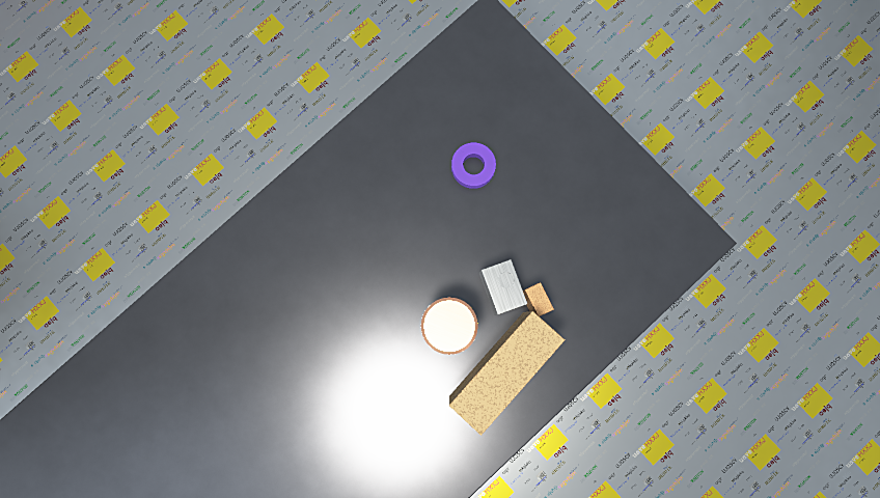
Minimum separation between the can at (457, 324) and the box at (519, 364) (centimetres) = 3.1 cm
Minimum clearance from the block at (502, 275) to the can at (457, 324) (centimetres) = 3.1 cm
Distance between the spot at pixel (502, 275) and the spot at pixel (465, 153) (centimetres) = 19.6 cm
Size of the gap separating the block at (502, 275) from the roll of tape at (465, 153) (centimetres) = 12.1 cm
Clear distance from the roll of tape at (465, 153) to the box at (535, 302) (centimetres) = 16.6 cm
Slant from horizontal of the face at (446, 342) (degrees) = 0 degrees
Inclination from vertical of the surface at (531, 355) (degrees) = 90 degrees
